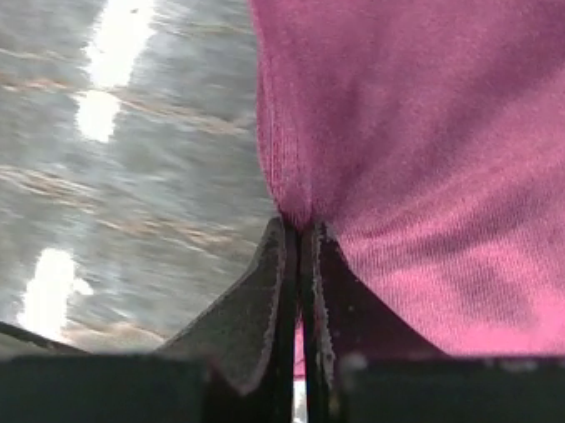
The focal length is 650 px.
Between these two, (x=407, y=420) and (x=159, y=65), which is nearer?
(x=407, y=420)

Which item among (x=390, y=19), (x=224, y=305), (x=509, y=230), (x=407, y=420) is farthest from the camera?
(x=509, y=230)

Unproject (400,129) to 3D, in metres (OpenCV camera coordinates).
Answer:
(0.026, -0.018, 0.140)

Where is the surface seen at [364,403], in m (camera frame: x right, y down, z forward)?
(0.004, 0.010, 0.034)

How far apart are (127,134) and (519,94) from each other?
8.7 centimetres

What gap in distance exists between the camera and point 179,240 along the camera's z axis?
16.1 centimetres

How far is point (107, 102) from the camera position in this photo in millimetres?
145

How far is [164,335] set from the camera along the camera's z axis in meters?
0.175

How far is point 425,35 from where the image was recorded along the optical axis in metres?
0.131

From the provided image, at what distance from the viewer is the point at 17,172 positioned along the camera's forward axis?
0.156m

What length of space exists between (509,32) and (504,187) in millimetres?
35

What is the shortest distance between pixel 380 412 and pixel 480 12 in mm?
113

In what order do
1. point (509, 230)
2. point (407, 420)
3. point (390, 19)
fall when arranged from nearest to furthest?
1. point (407, 420)
2. point (390, 19)
3. point (509, 230)

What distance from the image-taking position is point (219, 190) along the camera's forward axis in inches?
6.04

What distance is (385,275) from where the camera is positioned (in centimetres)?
15.7

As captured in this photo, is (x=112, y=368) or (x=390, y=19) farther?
(x=390, y=19)

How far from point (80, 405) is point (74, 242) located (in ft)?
0.446

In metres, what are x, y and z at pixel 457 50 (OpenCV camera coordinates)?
(0.036, -0.033, 0.132)

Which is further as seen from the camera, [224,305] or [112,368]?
[224,305]

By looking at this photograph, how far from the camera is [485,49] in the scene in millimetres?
131

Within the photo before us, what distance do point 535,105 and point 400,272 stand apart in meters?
0.050

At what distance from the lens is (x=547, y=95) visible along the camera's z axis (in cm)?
13.5

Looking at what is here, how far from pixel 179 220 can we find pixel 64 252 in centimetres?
3.1
